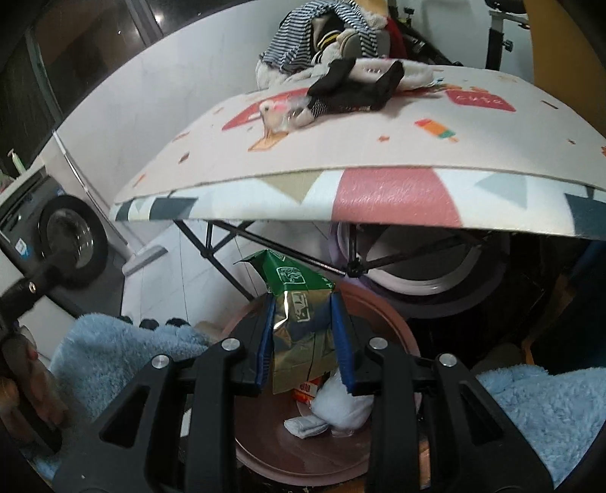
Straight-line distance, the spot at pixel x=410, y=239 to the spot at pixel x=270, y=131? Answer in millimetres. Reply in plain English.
Between the spot at pixel x=410, y=239 and the spot at pixel x=270, y=131, the distance is 365 mm.

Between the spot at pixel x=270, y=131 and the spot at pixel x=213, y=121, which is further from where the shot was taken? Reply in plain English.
Given the spot at pixel x=213, y=121 and the spot at pixel x=270, y=131, the farther one from the lens is the spot at pixel x=213, y=121.

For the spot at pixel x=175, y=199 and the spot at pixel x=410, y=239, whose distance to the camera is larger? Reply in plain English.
Given the spot at pixel x=175, y=199 and the spot at pixel x=410, y=239, the farther one from the lens is the spot at pixel x=410, y=239.

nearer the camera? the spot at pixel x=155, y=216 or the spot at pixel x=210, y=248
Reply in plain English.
Comparing how far the spot at pixel x=155, y=216 and the spot at pixel x=210, y=248 are from the camera, the nearer is the spot at pixel x=155, y=216.

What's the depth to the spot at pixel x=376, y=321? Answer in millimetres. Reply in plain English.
In camera coordinates, the spot at pixel x=376, y=321 has a depth of 267 mm.

